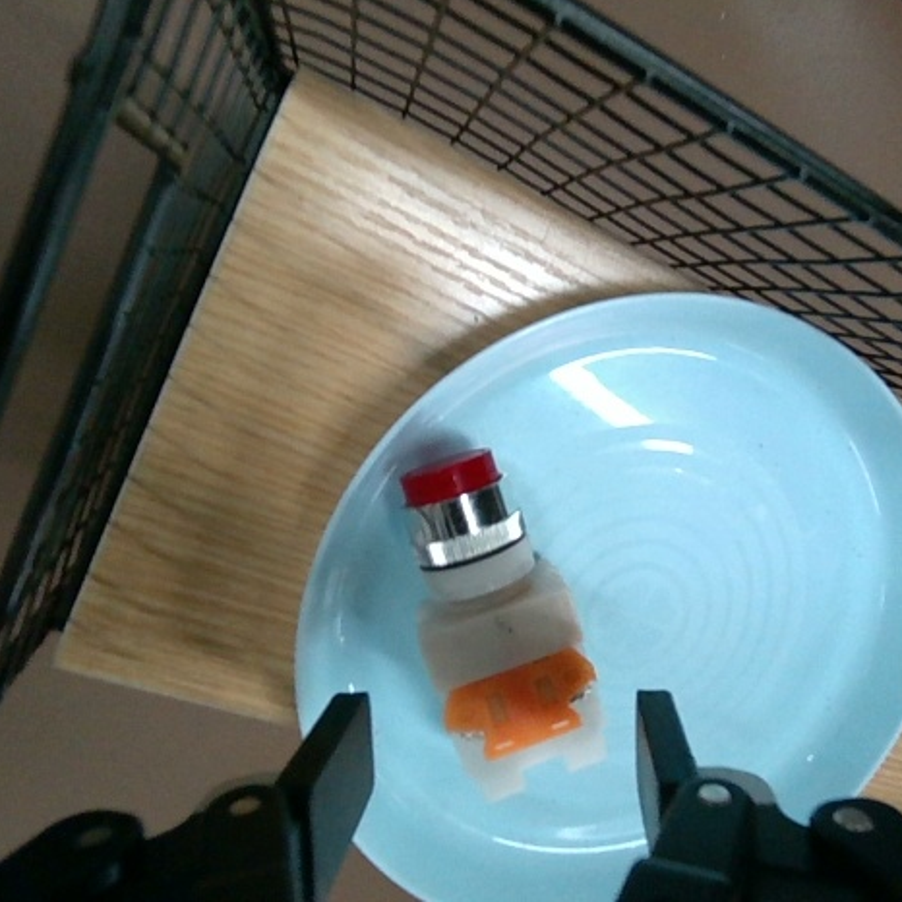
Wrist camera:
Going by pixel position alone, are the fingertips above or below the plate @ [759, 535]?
In the image, the fingertips are below the plate @ [759, 535].
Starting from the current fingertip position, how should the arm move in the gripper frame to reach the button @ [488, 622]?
0 cm left, 2 cm up and 1 cm forward in the gripper frame.
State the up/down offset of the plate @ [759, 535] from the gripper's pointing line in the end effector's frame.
Nudge it 3 cm up.
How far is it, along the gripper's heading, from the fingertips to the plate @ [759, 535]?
6 cm forward.
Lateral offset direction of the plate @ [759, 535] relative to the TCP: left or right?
The plate @ [759, 535]? right.
